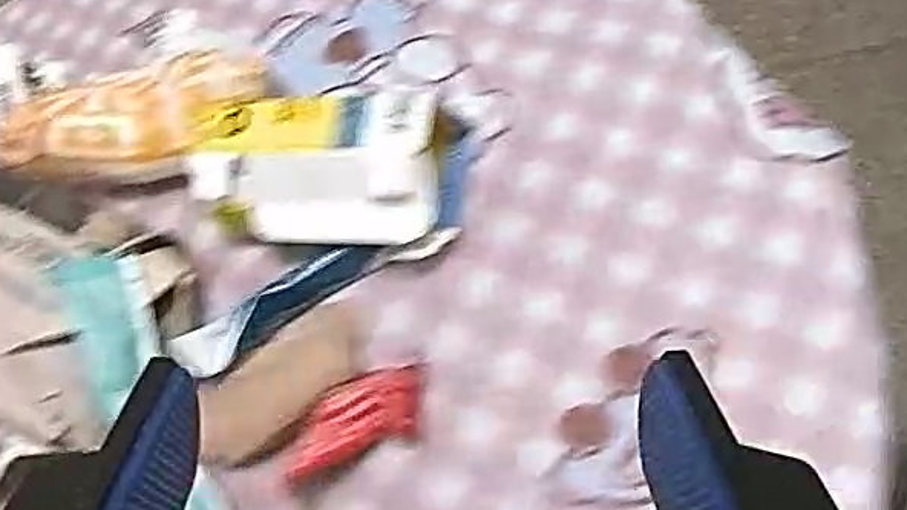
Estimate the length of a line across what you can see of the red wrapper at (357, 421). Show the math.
Actual span ≈ 5.5 cm
Edges: (279, 463), (425, 386)
Span in pixels = sqrt((425 - 279)^2 + (463 - 386)^2) = 165 px
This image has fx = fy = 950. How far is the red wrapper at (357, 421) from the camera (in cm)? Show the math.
Distance from the camera = focal length * actual span / span in pixels = 950 * 5.5 / 165 = 31.7 cm
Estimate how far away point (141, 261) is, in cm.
35.2
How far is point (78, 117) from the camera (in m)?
0.386
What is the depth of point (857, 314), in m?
0.285
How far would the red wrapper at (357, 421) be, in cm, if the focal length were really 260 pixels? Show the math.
Distance from the camera = focal length * actual span / span in pixels = 260 * 5.5 / 165 = 8.7 cm
